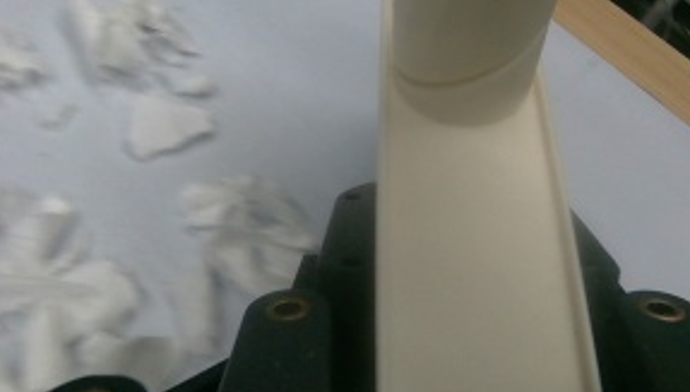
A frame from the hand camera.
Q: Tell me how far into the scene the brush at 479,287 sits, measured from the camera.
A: 2.9 inches.
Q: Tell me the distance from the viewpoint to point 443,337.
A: 2.8 inches.
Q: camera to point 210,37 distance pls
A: 7.8 inches.
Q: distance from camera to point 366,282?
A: 3.2 inches.
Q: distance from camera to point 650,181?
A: 8.1 inches.
